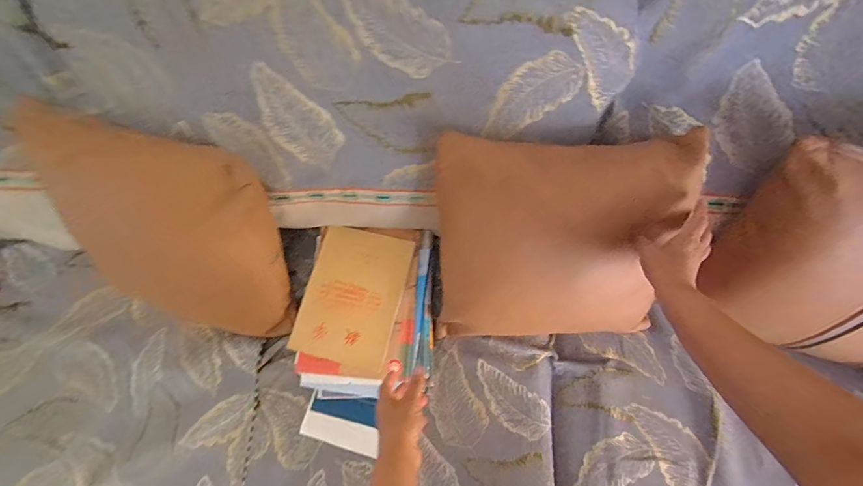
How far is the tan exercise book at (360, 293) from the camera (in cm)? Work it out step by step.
Opposite edges: (365, 229), (333, 375)
Real size ≈ 30.1 cm
Size in the image = √((365 - 333)² + (375 - 229)²) = 149 px
Focal length ≈ 360 px
Depth = focal length × real size / size in the image = 360 × 30.1 / 149 = 72.7 cm
